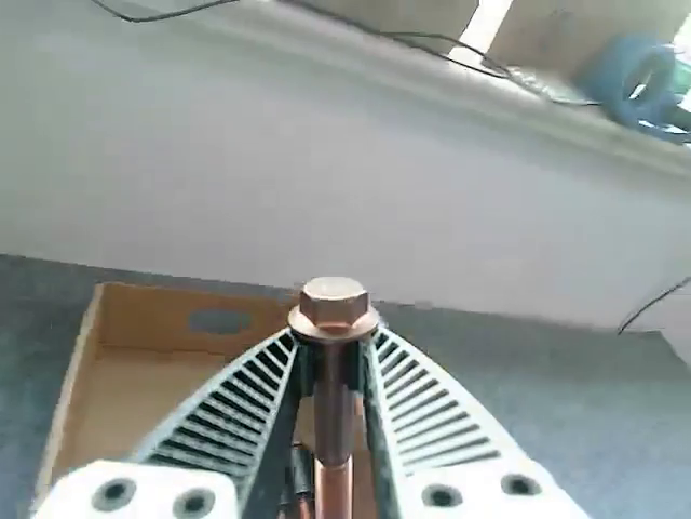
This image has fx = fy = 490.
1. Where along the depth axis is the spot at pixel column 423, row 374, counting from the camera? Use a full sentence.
The distance between the lens and the spot at pixel column 423, row 374 is 9.6 centimeters.
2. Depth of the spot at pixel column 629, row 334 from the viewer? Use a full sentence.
The distance from the camera to the spot at pixel column 629, row 334 is 68.7 centimeters.
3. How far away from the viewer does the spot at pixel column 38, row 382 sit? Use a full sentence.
The depth of the spot at pixel column 38, row 382 is 35.4 centimeters.
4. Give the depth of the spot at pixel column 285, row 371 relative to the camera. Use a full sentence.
The spot at pixel column 285, row 371 sits 10.4 centimeters from the camera.
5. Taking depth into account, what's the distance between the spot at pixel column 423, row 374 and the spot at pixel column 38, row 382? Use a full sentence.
Measured point to point, the spot at pixel column 423, row 374 and the spot at pixel column 38, row 382 are 35.7 centimeters apart.
